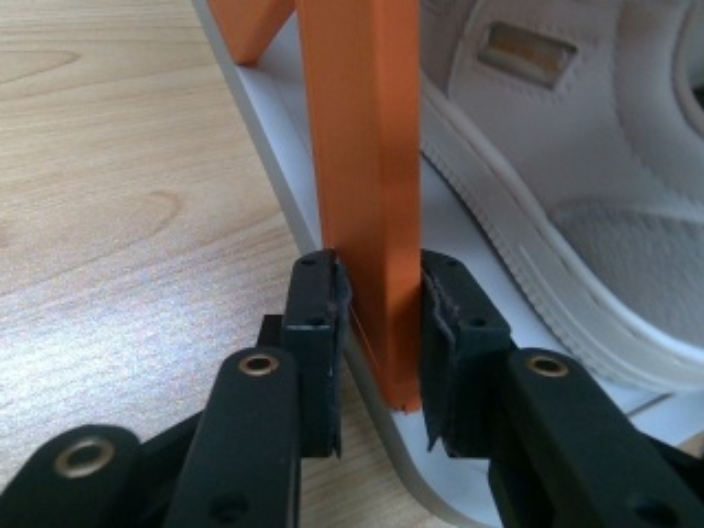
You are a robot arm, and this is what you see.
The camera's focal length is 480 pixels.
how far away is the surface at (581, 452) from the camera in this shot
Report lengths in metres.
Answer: It's 0.05 metres away.
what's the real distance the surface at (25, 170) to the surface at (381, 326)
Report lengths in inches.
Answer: Around 4 inches, point to point.
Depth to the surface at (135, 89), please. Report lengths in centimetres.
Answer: Its depth is about 14 centimetres.
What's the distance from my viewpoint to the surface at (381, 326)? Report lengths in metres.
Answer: Roughly 0.08 metres from the viewpoint.
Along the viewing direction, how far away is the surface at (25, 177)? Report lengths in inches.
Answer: About 5 inches.
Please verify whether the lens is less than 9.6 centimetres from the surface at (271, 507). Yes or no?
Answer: yes
